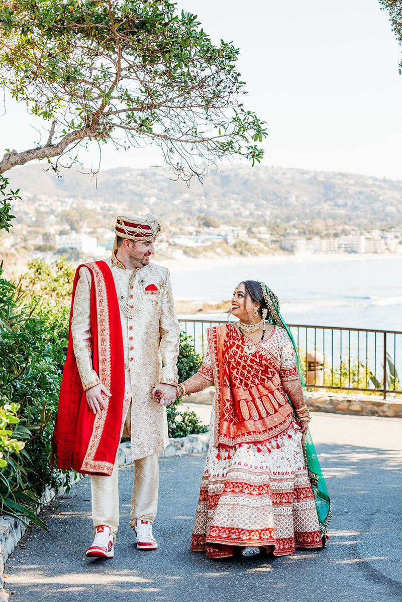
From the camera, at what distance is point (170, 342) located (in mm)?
3789

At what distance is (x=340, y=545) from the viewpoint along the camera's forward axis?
3.88 metres

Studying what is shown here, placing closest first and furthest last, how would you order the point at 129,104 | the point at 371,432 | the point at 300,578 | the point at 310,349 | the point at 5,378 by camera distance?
the point at 300,578, the point at 5,378, the point at 129,104, the point at 371,432, the point at 310,349

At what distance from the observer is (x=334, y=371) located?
11836mm

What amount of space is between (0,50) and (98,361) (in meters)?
3.23

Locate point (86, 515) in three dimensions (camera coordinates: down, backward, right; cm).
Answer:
(156, -441, -83)

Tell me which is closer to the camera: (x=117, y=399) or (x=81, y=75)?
(x=117, y=399)

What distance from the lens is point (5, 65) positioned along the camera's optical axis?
5266 millimetres

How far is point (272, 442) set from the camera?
148 inches

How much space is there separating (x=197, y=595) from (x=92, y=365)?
1392 mm

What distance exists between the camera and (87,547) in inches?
151

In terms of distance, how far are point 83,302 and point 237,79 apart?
2.14 meters

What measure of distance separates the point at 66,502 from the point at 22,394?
102cm

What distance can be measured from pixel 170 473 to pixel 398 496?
203 centimetres

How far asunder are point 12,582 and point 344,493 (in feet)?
9.47

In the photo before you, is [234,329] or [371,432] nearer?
[234,329]

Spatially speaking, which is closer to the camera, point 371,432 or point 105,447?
point 105,447

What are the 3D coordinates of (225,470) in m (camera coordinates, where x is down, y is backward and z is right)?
(1.03, -3.69, 0.15)

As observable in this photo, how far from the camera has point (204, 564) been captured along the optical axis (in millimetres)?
3592

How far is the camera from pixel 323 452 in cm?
660

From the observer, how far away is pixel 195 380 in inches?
155

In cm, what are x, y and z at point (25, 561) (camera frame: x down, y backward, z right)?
(153, -359, -103)

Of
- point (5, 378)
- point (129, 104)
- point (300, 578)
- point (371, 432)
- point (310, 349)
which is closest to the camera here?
point (300, 578)
